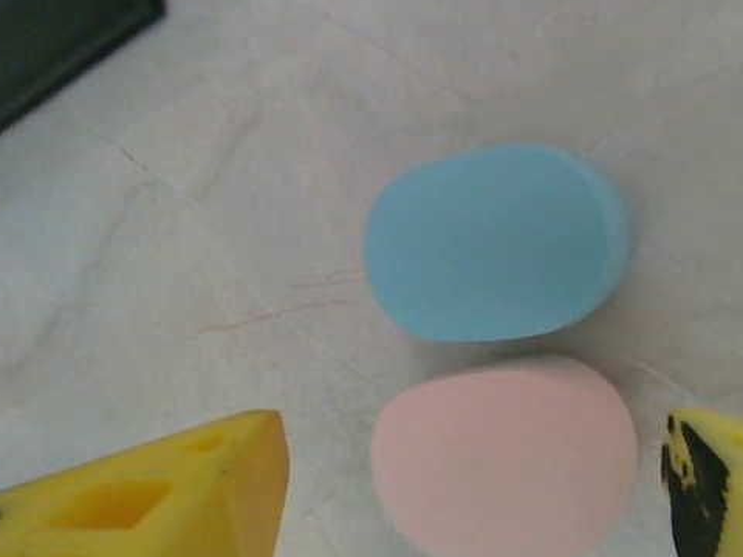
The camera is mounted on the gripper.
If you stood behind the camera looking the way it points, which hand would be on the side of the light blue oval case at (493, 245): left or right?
right

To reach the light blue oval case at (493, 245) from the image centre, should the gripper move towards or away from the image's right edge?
towards

